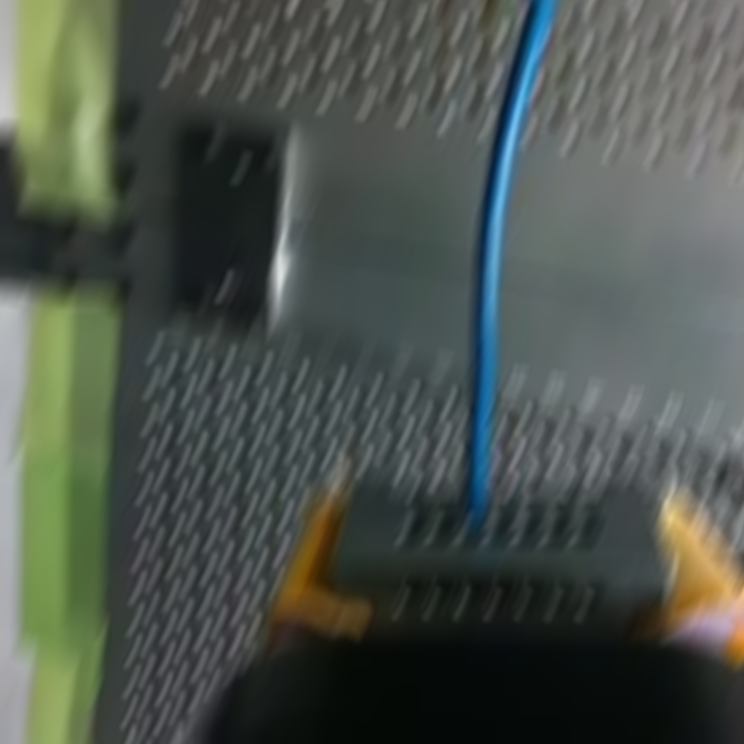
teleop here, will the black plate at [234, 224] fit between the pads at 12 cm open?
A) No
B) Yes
B
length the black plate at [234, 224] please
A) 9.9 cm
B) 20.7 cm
A
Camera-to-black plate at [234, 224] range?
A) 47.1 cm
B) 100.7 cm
A
